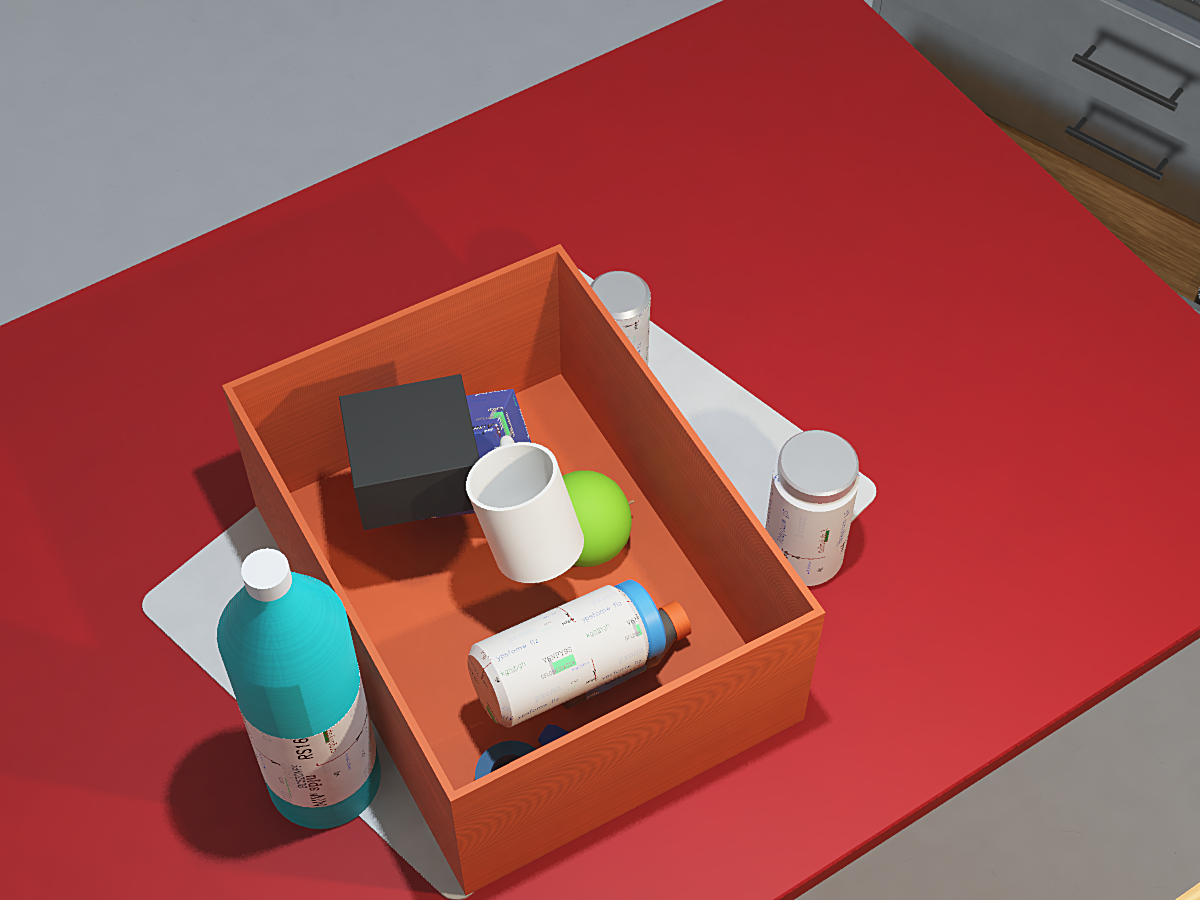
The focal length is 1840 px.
Measured from the camera, the jar at 565,652 is 1.36 m away.
Measured from the camera, the closer of the box at 410,450 and the surface at 272,674 is the surface at 272,674.
The distance from the jar at 565,652 to the box at 410,450 is 0.19 m.
